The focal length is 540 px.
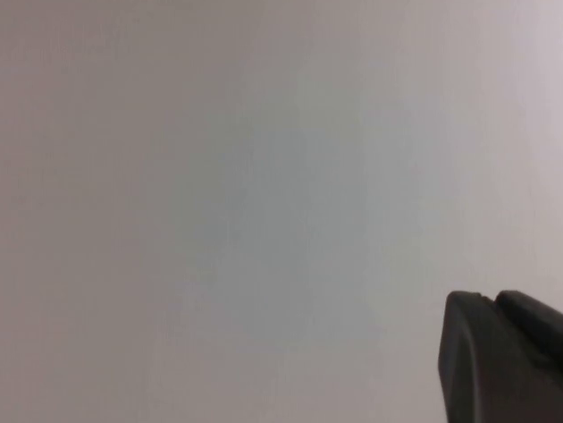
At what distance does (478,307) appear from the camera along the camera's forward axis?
10.6 centimetres

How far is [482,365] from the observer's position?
87 mm

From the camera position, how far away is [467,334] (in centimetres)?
9.7

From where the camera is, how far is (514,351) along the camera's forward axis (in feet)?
0.293

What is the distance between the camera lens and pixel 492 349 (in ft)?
0.294

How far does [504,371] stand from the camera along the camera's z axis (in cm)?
8.3

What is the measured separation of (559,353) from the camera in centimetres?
8.8
